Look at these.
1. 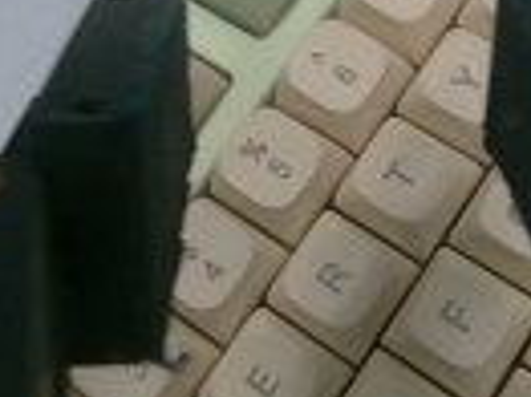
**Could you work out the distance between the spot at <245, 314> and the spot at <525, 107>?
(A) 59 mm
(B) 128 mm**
A

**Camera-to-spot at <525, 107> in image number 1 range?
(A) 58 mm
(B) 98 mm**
B

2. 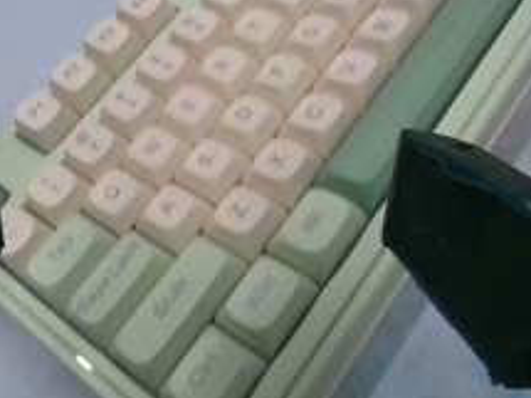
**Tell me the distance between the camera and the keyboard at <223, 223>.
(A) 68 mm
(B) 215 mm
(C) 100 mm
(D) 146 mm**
D

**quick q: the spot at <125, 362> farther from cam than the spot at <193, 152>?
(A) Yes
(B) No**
B

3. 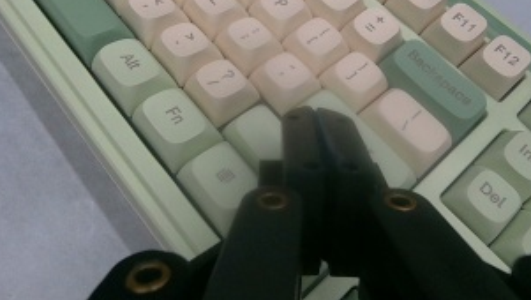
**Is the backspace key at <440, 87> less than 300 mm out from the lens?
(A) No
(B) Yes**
B

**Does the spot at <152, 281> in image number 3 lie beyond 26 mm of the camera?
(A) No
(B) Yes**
B

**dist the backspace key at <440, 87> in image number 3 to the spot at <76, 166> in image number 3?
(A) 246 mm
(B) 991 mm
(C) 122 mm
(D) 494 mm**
C

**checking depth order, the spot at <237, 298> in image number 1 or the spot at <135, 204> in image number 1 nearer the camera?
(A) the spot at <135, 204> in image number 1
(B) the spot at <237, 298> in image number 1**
A

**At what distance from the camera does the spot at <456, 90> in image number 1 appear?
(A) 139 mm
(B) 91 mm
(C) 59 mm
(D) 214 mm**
A

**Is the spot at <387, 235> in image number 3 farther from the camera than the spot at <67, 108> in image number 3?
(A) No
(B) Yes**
A

